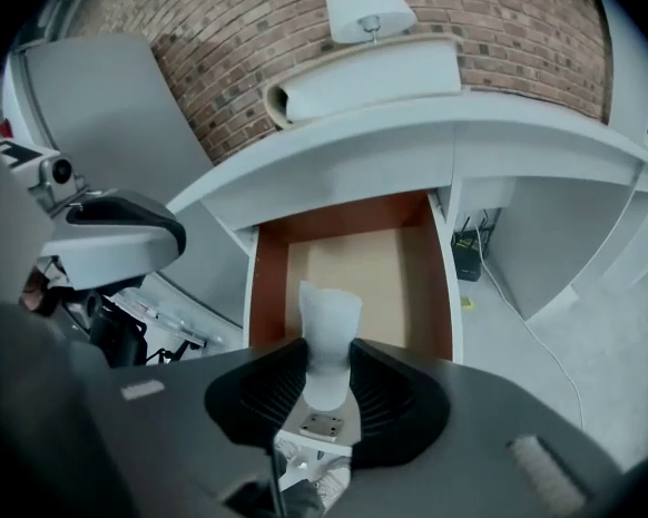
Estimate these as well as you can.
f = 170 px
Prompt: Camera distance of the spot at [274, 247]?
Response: Approximately 32.8 cm

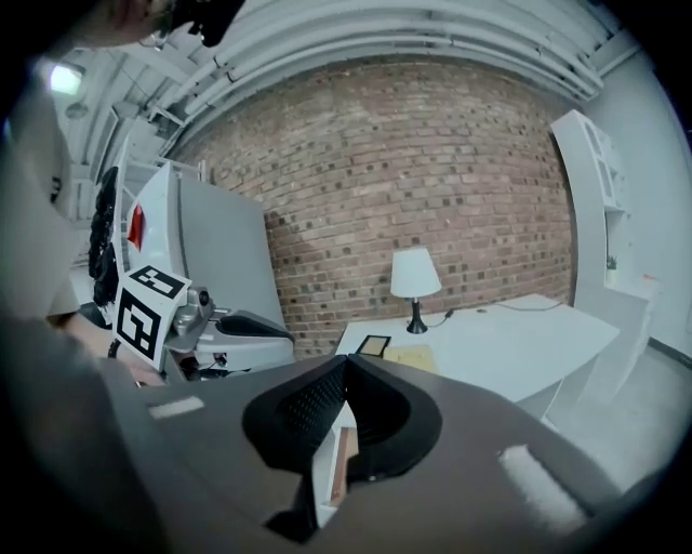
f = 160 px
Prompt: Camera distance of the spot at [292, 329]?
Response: Approximately 99.5 cm

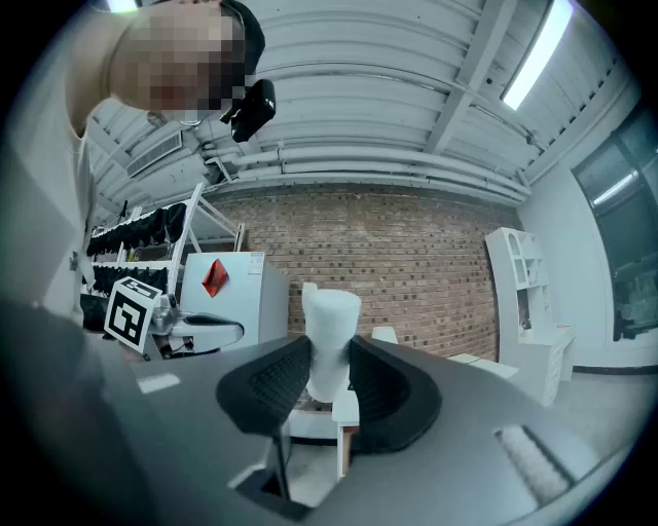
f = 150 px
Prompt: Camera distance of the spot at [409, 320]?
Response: Approximately 118.4 cm

